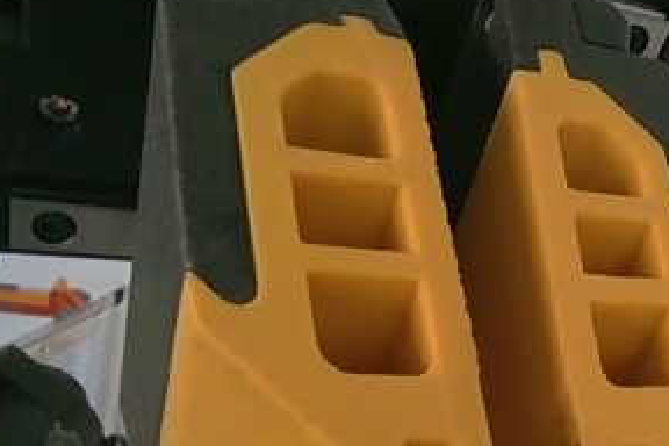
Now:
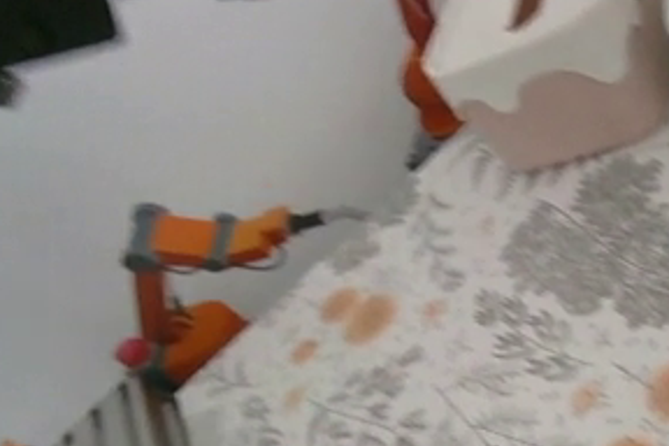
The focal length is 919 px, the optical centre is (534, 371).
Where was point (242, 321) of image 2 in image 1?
hidden
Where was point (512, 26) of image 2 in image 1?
out of view
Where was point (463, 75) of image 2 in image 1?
hidden
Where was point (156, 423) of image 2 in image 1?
hidden
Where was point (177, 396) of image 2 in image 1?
hidden
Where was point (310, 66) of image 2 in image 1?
hidden
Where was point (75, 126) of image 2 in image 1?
hidden
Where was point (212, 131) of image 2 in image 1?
hidden
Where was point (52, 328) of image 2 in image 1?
hidden
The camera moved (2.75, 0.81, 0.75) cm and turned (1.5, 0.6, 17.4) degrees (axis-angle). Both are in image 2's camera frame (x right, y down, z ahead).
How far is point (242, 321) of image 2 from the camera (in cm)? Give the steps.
Match in image 1: hidden, so can't triangulate
Estimated depth: about 74.1 cm
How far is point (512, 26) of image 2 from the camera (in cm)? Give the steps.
Match in image 1: out of view, so can't triangulate
Estimated depth: about 52.4 cm
